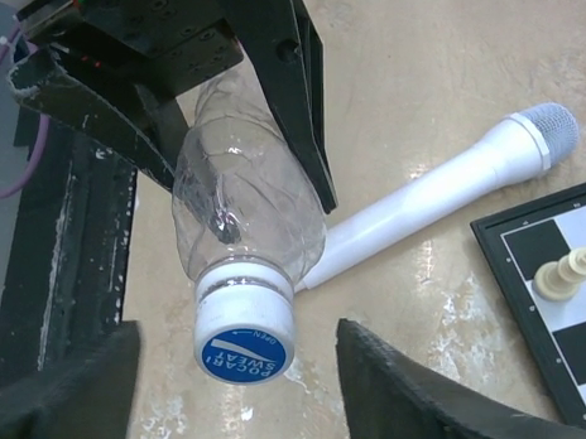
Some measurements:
(1) Rebuilding this photo as paper cutout layers, should the white microphone be placed in front of the cap @ (x=245, y=312)?
Solution: no
(2) If the gripper moved a little to the right in this view, would it get closer to the white microphone?
Solution: yes
(3) If the camera image were flipped horizontally, on which side of the white microphone would the bottle @ (x=248, y=208) appear, right or left?
Solution: right
(4) To make 'the white microphone is ___ the camera than the cap @ (x=245, y=312)' false, which would you put in the blank, closer to or farther from?
Solution: closer to
